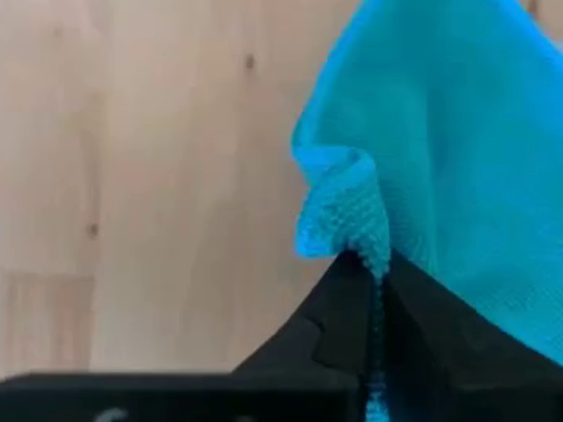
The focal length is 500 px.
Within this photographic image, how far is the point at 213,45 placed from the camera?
0.170 metres

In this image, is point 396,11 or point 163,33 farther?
point 163,33

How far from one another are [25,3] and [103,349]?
12.5 centimetres

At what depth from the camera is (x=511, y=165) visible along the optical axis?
14.8cm

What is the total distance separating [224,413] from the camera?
1.35 inches

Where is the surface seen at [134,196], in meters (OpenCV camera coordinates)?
(-0.049, -0.005, 0.173)

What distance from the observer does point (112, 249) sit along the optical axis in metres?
0.174

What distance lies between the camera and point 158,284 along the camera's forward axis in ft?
0.559

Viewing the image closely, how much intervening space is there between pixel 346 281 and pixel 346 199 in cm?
3.2

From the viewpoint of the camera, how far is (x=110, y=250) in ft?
0.571

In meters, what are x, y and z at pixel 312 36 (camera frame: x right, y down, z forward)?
(0.011, -0.058, 0.163)

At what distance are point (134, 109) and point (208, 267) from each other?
60 millimetres

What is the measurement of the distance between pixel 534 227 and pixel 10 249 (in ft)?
0.572

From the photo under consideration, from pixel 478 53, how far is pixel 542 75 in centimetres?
2.0

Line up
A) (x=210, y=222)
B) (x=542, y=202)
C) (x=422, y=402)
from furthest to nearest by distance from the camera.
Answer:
(x=210, y=222) → (x=542, y=202) → (x=422, y=402)

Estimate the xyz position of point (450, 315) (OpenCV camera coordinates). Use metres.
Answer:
(0.025, 0.016, 0.073)

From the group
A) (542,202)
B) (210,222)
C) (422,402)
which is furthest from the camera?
(210,222)

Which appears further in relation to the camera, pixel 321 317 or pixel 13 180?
pixel 13 180

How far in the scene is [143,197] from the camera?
0.173 meters

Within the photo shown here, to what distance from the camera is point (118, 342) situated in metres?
0.172

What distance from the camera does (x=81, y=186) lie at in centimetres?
17.7

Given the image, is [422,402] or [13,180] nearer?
[422,402]
